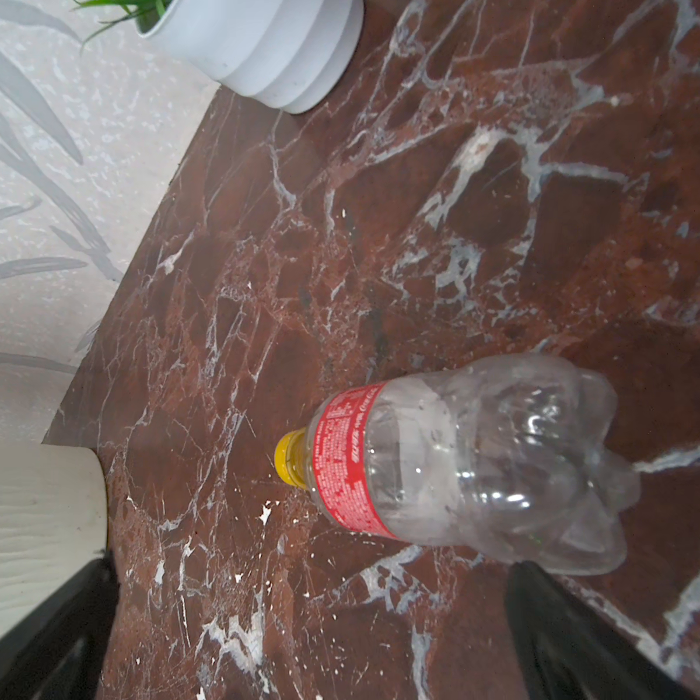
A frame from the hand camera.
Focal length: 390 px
Q: how much sideways and how much vertical for the gripper to target the bottle located at [466, 455]
No need to be exact. Write numbers in words.
A: right five centimetres, up one centimetre
Q: Along the approach axis only, how far from the fingertips to the bottle located at [466, 455]? No need to be exact. Write numbers in words.
A: three centimetres
